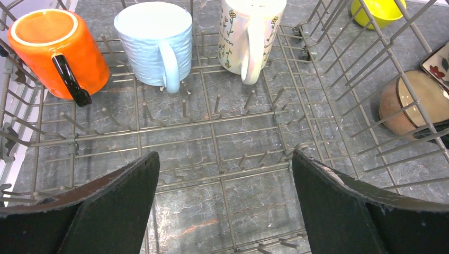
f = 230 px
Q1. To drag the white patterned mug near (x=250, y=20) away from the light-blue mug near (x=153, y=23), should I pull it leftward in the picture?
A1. No

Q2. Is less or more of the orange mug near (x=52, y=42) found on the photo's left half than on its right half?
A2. More

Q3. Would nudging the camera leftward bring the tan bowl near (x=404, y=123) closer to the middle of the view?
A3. No

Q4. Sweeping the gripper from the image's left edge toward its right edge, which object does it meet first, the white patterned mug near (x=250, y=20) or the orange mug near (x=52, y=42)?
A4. The orange mug

